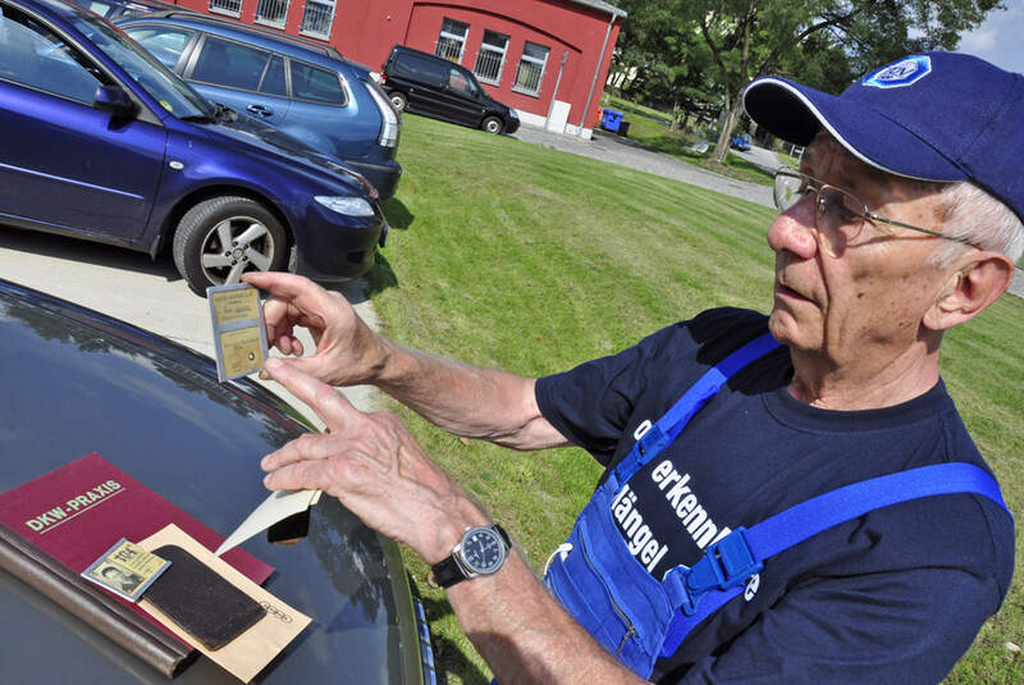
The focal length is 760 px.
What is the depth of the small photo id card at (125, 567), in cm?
139.4
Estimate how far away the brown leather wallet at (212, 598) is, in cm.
141.5
